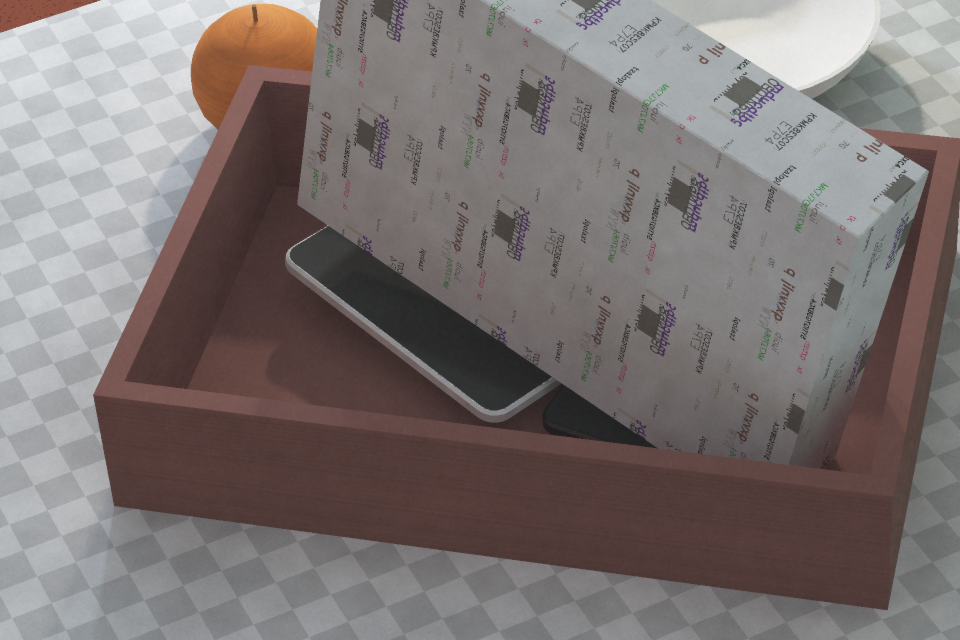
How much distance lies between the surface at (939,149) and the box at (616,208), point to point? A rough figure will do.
about 0.2 metres
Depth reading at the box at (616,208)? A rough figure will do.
about 1.4 metres
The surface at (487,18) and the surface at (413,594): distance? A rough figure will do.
about 0.3 metres
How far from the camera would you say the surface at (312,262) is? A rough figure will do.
about 1.6 metres
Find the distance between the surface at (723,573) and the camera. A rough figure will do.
about 1.5 metres
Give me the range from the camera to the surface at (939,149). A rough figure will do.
about 1.6 metres
